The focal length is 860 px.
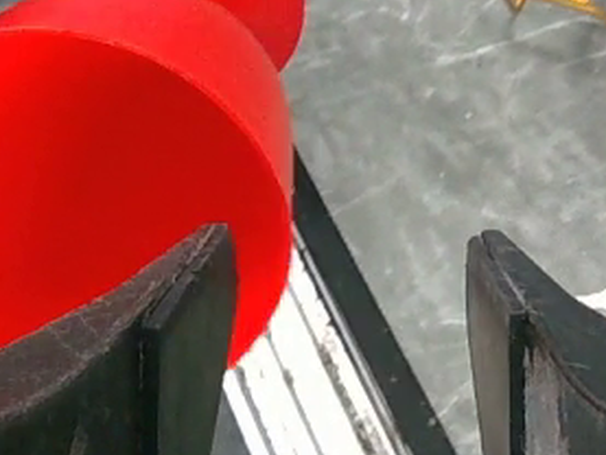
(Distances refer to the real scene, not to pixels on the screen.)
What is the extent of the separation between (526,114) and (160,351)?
0.489m

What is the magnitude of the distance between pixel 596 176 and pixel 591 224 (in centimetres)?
3.1

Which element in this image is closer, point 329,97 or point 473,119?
point 473,119

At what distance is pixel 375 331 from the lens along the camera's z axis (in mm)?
577

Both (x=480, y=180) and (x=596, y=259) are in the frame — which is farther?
(x=480, y=180)

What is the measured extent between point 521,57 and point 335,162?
0.149 meters

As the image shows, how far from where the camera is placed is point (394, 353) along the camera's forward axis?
22.40 inches

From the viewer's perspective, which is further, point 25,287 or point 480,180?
point 480,180

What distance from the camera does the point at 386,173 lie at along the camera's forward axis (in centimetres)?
59.1

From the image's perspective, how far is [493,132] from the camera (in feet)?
1.847

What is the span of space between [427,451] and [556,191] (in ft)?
0.597

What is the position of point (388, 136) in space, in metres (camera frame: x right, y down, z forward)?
(0.060, -0.064, 0.596)

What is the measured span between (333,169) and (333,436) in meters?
0.179

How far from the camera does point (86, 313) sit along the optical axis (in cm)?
10.7

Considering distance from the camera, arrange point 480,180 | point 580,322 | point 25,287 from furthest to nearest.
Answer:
1. point 480,180
2. point 25,287
3. point 580,322

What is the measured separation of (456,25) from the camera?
23.25 inches

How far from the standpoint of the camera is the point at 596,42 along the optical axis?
54.5 centimetres

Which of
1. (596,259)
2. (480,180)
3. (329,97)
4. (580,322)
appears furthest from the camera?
(329,97)

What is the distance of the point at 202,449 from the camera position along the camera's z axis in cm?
13.1

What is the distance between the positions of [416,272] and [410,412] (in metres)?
0.088

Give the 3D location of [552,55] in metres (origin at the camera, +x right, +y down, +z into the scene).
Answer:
(0.167, -0.114, 0.556)

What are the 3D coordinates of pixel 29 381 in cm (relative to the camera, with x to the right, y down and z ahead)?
(-2.5, 1.4, 8.5)

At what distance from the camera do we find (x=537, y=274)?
4.45 inches
